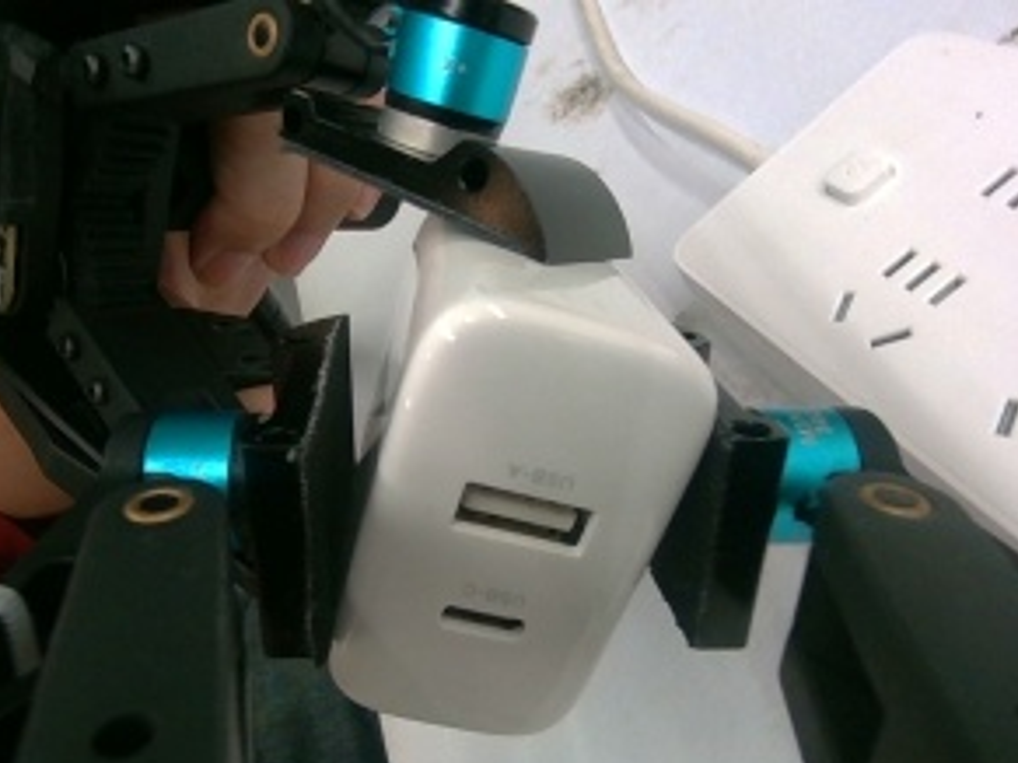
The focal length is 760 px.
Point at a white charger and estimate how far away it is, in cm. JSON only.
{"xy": [554, 400], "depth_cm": 7.9}
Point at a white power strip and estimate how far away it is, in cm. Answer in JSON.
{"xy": [932, 250], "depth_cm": 16.2}
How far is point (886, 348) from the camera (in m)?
0.158
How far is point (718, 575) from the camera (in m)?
0.087
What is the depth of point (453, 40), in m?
0.092
